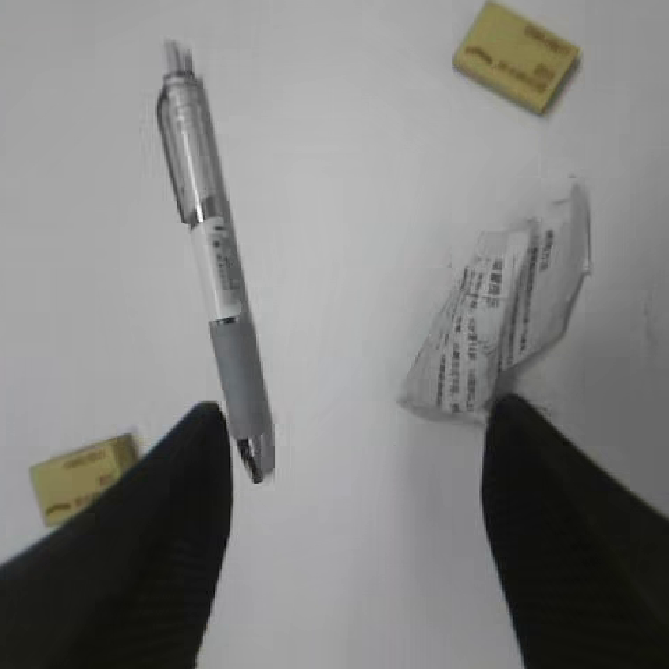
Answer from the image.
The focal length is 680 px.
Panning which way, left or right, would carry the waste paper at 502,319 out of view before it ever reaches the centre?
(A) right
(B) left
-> B
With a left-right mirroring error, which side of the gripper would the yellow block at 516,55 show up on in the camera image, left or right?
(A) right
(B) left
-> B
